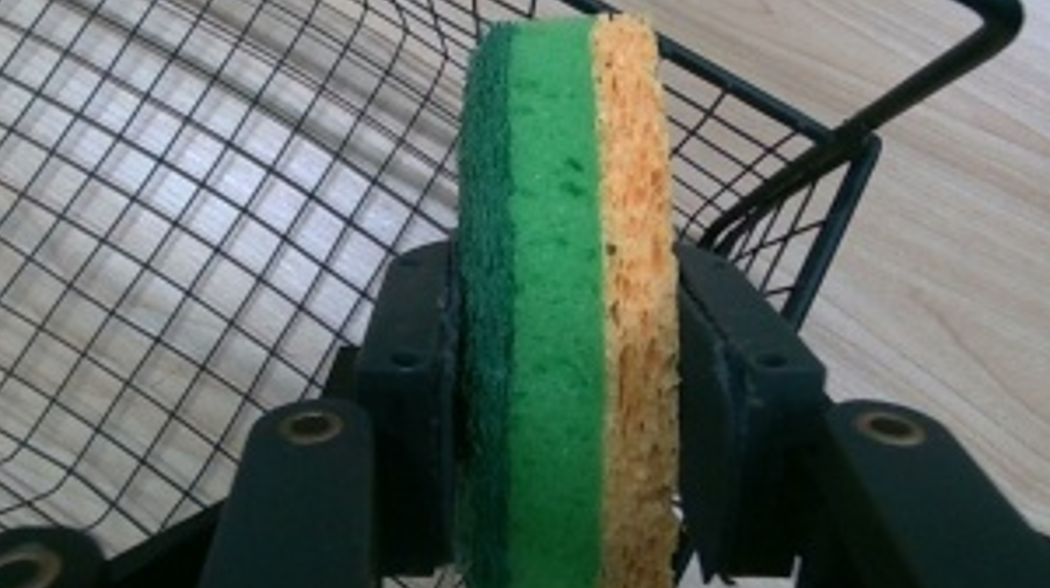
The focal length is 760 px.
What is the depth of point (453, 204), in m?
0.200
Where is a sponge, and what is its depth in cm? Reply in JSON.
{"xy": [568, 526], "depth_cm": 8.3}
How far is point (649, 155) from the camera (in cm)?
8.6
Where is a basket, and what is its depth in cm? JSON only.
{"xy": [110, 180], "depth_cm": 20.0}
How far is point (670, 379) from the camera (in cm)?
8.4
